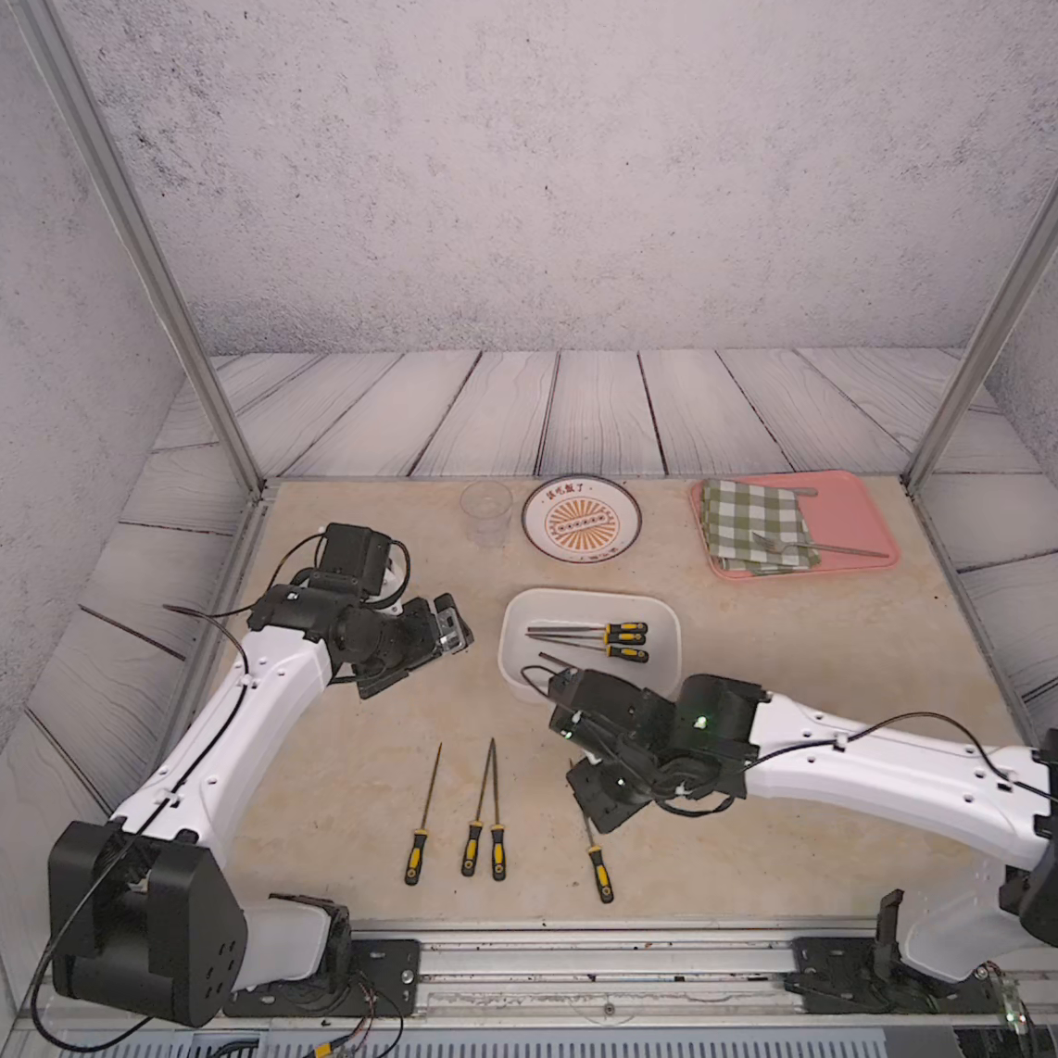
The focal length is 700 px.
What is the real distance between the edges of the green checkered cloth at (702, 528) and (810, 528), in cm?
17.6
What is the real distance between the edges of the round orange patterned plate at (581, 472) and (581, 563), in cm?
18.0
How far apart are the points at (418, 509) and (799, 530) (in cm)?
63.7
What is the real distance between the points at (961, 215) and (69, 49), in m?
1.09
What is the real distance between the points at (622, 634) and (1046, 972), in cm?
60.1
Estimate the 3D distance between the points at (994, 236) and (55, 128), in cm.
116.7
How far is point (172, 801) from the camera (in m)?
0.43
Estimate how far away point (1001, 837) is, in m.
0.43
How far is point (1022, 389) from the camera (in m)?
1.00
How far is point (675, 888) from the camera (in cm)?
81.4
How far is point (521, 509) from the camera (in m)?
1.17
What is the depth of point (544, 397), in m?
1.14
